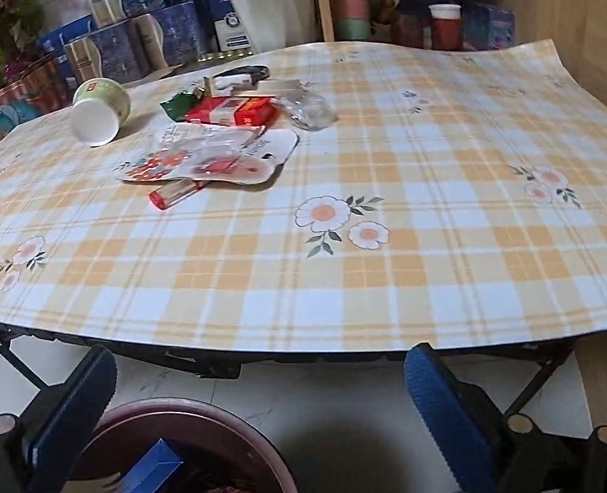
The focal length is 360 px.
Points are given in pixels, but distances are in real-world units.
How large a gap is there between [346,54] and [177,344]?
559 mm

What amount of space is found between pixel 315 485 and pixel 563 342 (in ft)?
1.73

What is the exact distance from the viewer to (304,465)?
0.56 meters

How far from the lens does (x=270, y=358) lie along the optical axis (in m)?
0.18

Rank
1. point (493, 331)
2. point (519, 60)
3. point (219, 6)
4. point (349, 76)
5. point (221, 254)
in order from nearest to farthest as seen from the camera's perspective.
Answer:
point (493, 331)
point (221, 254)
point (349, 76)
point (519, 60)
point (219, 6)

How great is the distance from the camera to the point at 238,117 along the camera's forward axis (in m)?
0.36

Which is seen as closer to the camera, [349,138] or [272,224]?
[272,224]

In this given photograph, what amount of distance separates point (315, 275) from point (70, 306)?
170mm

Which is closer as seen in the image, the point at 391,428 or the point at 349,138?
the point at 349,138

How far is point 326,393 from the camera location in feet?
2.16

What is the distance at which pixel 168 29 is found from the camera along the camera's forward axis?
74.6cm

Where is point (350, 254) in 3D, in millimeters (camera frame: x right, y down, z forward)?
(29, 5, 225)

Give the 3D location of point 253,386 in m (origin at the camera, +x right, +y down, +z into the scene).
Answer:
(-0.095, 0.279, 0.680)

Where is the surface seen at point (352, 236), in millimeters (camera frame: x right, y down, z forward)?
(32, -7, 237)

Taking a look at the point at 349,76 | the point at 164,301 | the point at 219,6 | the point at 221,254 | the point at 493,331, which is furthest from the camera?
the point at 219,6

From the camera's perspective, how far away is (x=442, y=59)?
53.6 cm

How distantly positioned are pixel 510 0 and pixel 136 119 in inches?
31.14

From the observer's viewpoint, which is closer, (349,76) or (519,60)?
(349,76)

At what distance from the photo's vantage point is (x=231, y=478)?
35.7 cm

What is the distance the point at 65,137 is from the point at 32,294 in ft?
1.23

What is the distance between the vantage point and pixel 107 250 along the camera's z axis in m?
0.25

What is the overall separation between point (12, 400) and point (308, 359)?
930mm

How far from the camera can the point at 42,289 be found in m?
0.23
